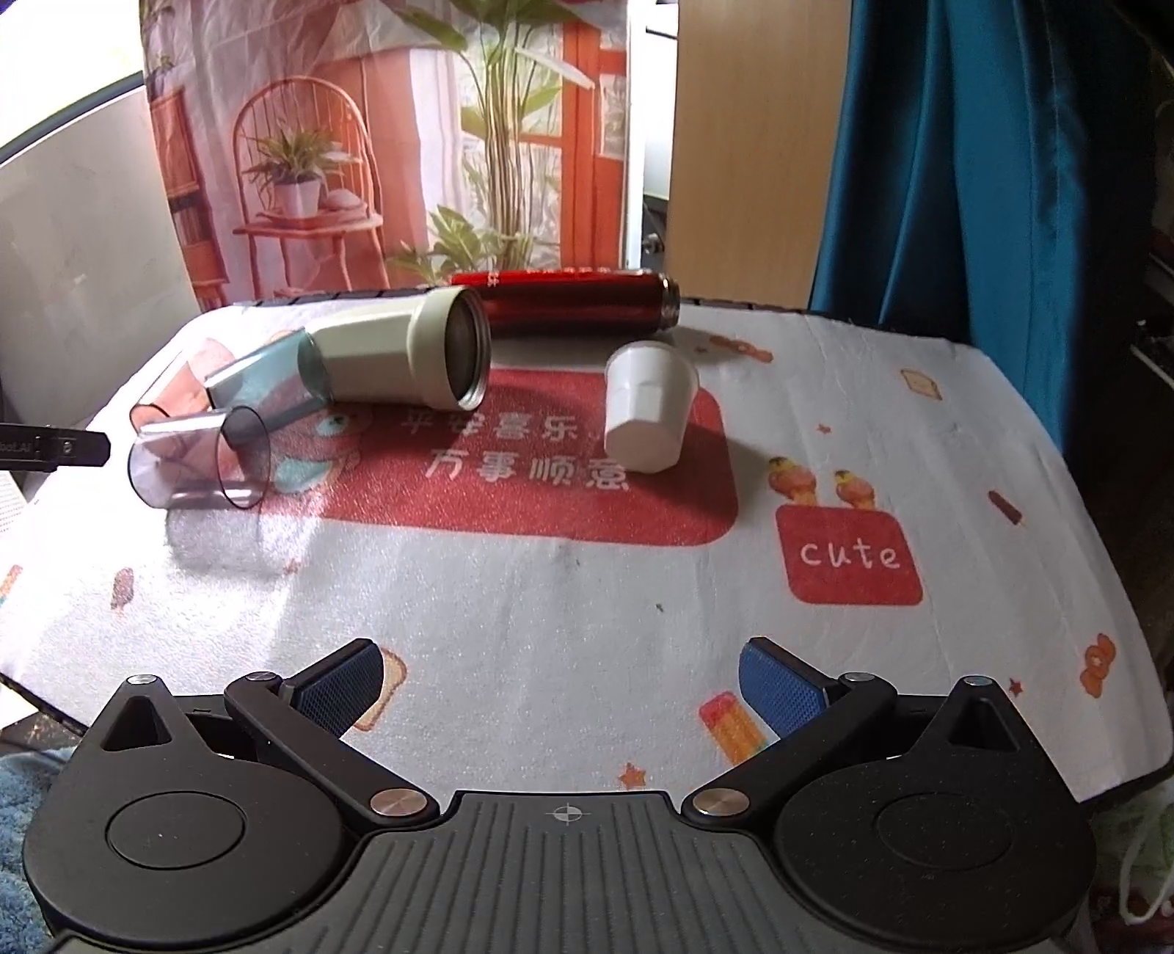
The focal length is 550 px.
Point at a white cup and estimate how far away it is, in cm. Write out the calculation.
Position in the image: (650, 376)
Opposite edges: (650, 473), (653, 341)
Apparent size = √((653 − 650)² + (473 − 341)²) = 132 px
Real size ≈ 8.6 cm
Distance = focal length × real size ÷ apparent size = 550 × 8.6 ÷ 132 = 35.8 cm
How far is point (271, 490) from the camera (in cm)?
33.9
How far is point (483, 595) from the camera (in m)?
0.285
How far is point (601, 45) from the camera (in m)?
0.599
